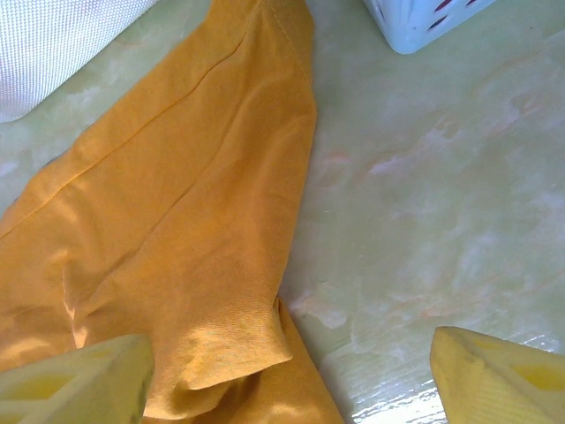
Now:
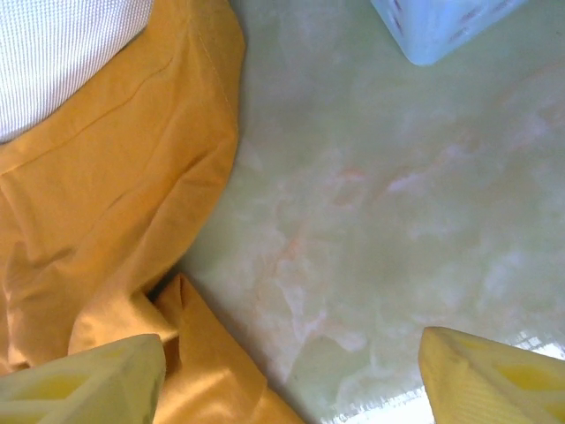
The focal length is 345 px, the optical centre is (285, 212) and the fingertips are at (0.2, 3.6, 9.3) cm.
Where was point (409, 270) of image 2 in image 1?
[389, 250]
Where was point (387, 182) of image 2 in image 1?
[370, 165]
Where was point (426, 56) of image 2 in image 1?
[407, 44]
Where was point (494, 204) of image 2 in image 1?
[470, 187]
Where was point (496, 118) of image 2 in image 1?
[473, 106]
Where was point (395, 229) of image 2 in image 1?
[377, 210]
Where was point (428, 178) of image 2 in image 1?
[409, 162]
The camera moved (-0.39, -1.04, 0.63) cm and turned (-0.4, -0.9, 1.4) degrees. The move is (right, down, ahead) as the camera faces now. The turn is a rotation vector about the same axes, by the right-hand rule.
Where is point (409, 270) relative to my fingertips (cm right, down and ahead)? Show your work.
In image 1: (389, 250)
Lens distortion: small
Without the rotation = (389, 250) rotated by (0.4, 0.9, -1.4) degrees = (396, 245)
Shift in y = 245 - 270 = -25 px
Pixels from centre = 245 - 212 = 33 px
Depth = (focal length * move down - pixels from centre * move ahead) / shift = (345 * (-1.04) - 33 * 0.63) / (-25) = (-358.8 - 20.79) / (-25) = -379.59 / (-25) = 15.2 cm
Right of the camera = (x - centre x) * depth / focal length = (409 - 285) * 15.2 / 345 = 5.5 cm
Down from the camera = (y - centre y) * depth / focal length = (270 - 212) * 15.2 / 345 = 2.6 cm
Offset = (right, down, depth) - fingertips = (5.5, 2.6, 15.2) - (0.2, 3.6, 9.3) = (5.3, -1.0, 5.9) cm
Between the fingers? no
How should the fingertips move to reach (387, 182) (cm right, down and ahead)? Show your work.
In image 1: (370, 165)
Lens distortion: small
Without the rotation = (370, 165) rotated by (0.4, 0.9, -1.4) degrees = (375, 160)
Shift in y = 160 - 182 = -22 px
Pixels from centre = 160 - 212 = -52 px
Depth = (focal length * move down - pixels from centre * move ahead) / shift = (345 * (-1.04) - (-52) * 0.63) / (-22) = (-358.8 - (-32.76)) / (-22) = -326.04 / (-22) = 14.8 cm
Right of the camera = (x - centre x) * depth / focal length = (387 - 285) * 14.8 / 345 = 4.4 cm
Down from the camera = (y - centre y) * depth / focal length = (182 - 212) * 14.8 / 345 = -1.3 cm
Offset = (right, down, depth) - fingertips = (4.4, -1.3, 14.8) - (0.2, 3.6, 9.3) = (4.2, -4.9, 5.5) cm
Between the fingers? no
